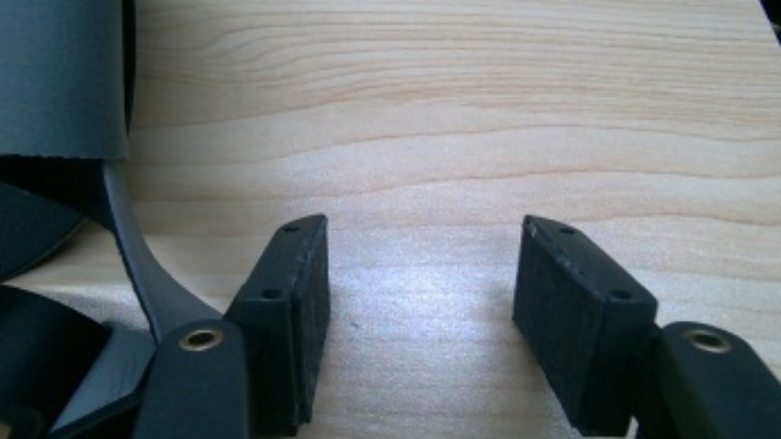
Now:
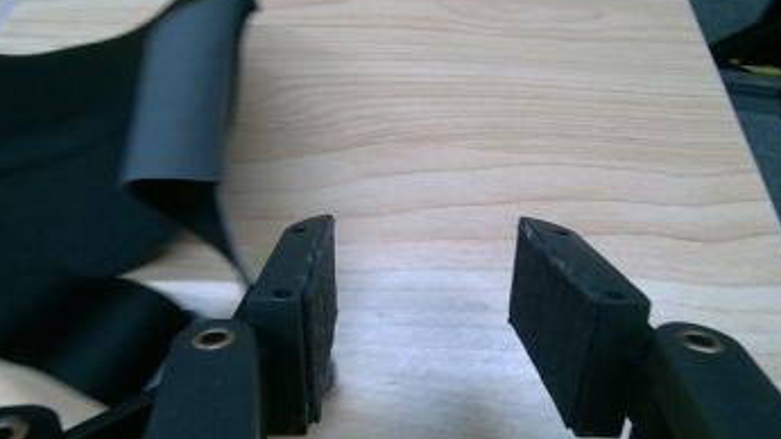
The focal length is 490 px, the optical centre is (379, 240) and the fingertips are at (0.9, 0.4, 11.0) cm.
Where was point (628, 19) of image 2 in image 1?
out of view
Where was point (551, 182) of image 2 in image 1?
[569, 148]
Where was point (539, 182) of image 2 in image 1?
[555, 148]
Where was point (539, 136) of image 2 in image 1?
[552, 90]
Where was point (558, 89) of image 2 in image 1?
[572, 31]
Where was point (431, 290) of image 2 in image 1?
[421, 284]
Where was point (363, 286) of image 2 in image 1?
[339, 279]
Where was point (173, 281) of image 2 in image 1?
[86, 285]
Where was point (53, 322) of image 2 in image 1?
out of view
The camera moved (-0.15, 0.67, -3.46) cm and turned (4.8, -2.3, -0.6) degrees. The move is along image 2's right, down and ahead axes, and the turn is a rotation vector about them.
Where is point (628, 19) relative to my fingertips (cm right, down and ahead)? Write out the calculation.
Match in image 1: out of view, so can't triangulate
Depth ≈ 22.3 cm
Right of the camera ≈ 11.5 cm
Down from the camera ≈ -10.2 cm
From the fingertips = (right, down, depth) - fingertips = (11.5, -10.2, 22.3) - (0.9, 0.4, 11.0) = (10.6, -10.6, 11.3) cm
Would closing now pinch that exact spot? no
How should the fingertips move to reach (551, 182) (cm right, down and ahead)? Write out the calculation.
Match in image 1: (569, 148)
Lens distortion: small
With the camera's turn undone = (569, 148) rotated by (-4.8, 2.3, 0.6) degrees = (590, 191)
Disparity in x = 590 - 551 = 39 px
Pixels from centre = 590 - 379 = 211 px
Depth = (focal length * move right - pixels from centre * move ahead) / disparity = (490 * (-0.15) - 211 * (-3.46)) / 39 = (-73.5 - (-730.06)) / 39 = 656.56 / 39 = 16.8 cm
Right of the camera = (x - centre x) * depth / focal length = (551 - 379) * 16.8 / 490 = 5.9 cm
Down from the camera = (y - centre y) * depth / focal length = (182 - 240) * 16.8 / 490 = -2.0 cm
From the fingertips = (right, down, depth) - fingertips = (5.9, -2.0, 16.8) - (0.9, 0.4, 11.0) = (5.0, -2.4, 5.8) cm
Would closing now pinch that exact spot? no
